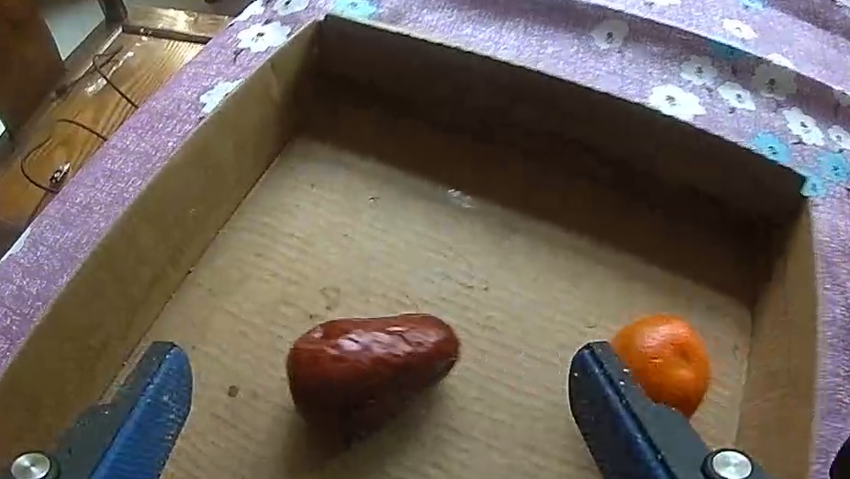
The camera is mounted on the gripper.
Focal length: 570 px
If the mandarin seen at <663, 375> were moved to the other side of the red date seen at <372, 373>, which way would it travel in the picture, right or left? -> left
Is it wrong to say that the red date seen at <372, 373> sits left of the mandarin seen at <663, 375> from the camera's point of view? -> no
